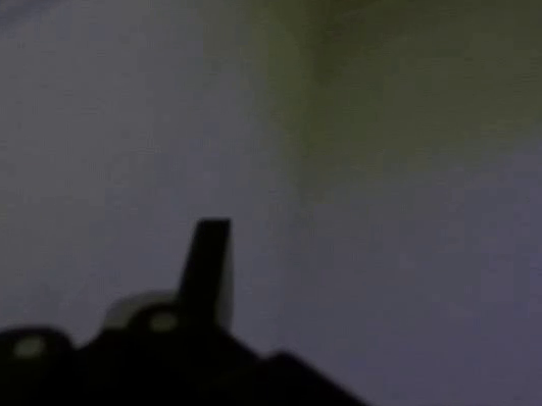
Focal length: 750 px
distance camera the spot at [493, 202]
49.4 cm.
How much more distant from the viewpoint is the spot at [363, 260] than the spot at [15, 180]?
24.5 cm.
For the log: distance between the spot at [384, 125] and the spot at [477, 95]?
9.0 cm.
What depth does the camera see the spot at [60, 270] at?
24.5 cm.
